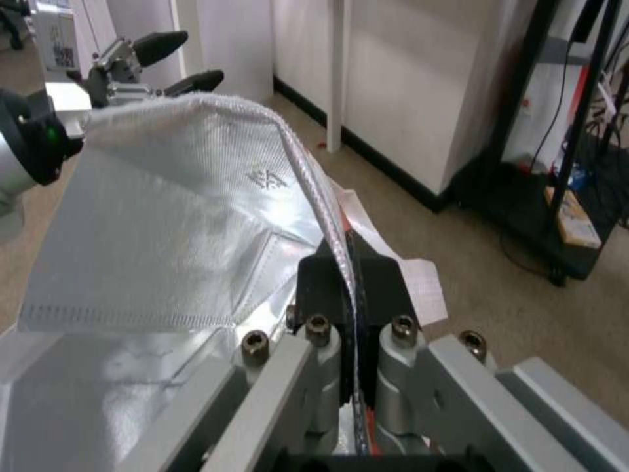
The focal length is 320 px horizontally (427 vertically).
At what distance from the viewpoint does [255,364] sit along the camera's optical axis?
85mm

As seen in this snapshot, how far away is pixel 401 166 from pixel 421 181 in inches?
3.39

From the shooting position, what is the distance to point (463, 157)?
105.3 centimetres

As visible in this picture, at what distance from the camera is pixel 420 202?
1099mm

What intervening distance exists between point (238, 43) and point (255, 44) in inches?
2.96

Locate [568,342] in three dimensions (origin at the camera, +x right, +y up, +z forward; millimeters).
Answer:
(648, -202, 807)

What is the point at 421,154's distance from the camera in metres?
1.044

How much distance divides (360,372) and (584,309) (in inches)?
41.97

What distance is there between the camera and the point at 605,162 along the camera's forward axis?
44.09 inches

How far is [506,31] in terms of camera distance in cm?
85.5

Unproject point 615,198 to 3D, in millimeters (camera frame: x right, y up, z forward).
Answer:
(971, 93, 1019)

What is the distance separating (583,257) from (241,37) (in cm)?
128.4

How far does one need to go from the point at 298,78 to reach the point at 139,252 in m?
1.327

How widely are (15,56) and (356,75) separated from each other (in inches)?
72.89

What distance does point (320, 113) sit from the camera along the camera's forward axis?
1.366 m

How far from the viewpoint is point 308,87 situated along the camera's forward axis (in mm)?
1376

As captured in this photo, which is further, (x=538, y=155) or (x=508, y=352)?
(x=538, y=155)

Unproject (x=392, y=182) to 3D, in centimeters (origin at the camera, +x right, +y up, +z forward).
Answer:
(28.0, 14.8, 115.7)

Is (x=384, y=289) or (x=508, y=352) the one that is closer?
(x=384, y=289)

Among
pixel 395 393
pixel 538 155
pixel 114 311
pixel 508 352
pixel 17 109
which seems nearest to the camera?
pixel 395 393

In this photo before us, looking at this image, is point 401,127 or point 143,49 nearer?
point 143,49

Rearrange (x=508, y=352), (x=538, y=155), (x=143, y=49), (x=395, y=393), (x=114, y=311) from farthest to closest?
(x=538, y=155)
(x=508, y=352)
(x=143, y=49)
(x=114, y=311)
(x=395, y=393)

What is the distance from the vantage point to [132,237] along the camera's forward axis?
183 mm
